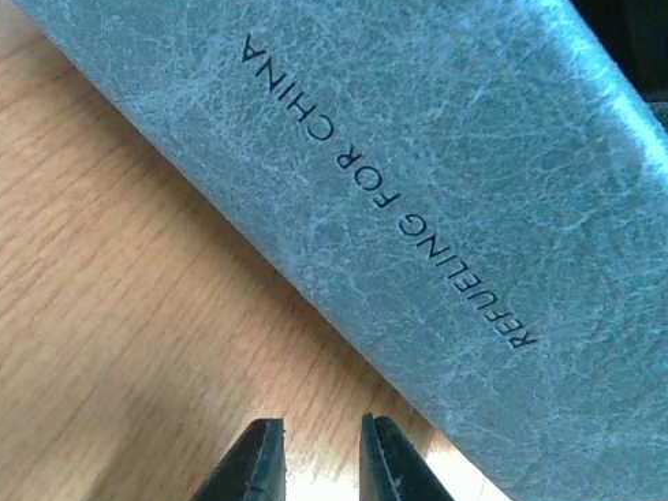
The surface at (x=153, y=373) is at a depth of 10 cm.
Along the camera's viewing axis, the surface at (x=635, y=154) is 7 cm out.
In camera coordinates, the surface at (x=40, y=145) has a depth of 10 cm.
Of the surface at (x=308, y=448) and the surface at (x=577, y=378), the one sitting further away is the surface at (x=308, y=448).
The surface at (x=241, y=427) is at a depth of 11 cm.
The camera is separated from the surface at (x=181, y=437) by 10 cm.
